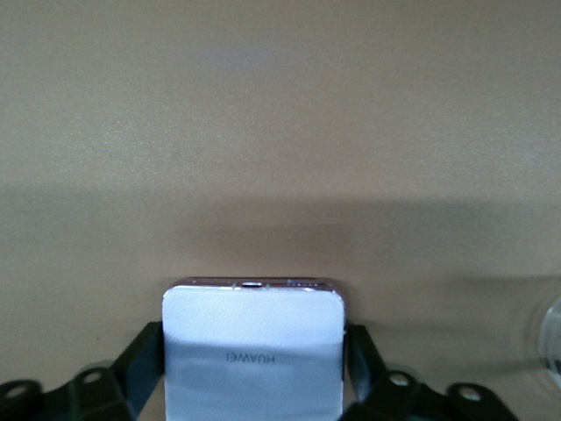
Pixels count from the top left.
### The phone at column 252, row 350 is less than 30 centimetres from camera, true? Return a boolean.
True

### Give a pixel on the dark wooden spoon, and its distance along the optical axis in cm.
I'd need a view that shows the dark wooden spoon, and this one doesn't.

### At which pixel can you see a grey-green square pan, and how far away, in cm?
I don't see any grey-green square pan in this image.

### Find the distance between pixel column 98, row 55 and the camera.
14.5 centimetres.

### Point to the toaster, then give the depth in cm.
There isn't a toaster in this view.

